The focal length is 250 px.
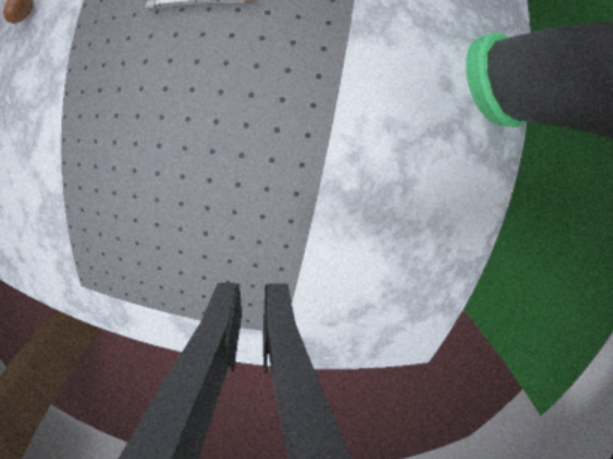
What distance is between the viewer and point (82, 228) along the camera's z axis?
7.09 inches

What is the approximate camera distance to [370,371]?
4.725 ft

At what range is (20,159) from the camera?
0.138 metres

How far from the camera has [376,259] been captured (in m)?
0.222

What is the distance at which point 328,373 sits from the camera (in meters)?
1.397

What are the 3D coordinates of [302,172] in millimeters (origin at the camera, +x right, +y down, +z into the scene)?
(-3, -42, 184)

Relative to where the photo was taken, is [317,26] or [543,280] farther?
[543,280]

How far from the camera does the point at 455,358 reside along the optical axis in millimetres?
1543

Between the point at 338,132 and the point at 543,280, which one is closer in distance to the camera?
the point at 338,132

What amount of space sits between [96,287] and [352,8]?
14.43 inches

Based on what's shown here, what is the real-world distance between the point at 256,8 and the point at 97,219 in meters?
0.228

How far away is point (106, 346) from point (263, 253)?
1839 millimetres

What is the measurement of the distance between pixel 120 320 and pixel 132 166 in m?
0.192

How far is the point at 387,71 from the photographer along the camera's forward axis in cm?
15.9

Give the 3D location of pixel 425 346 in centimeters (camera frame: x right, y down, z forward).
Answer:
(16.1, 15.5, 28.7)

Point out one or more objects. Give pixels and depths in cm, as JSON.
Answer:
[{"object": "pencil", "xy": [201, 0], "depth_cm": 11.6}]

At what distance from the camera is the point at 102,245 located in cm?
19.0
